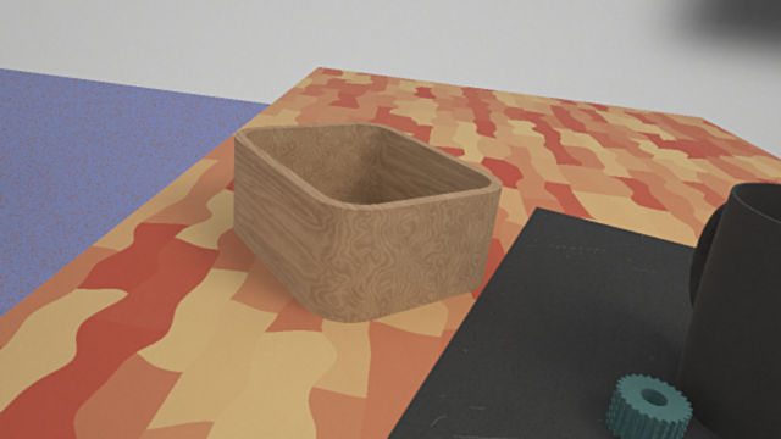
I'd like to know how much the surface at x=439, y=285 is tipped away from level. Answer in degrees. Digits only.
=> 90
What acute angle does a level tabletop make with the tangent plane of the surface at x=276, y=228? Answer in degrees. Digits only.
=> 90
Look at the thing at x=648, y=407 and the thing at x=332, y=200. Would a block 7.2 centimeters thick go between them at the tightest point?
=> Yes.
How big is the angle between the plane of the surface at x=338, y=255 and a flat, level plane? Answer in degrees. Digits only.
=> 90
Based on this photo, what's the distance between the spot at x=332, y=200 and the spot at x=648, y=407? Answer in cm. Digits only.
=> 19.8
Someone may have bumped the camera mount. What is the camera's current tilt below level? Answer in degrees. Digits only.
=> 23
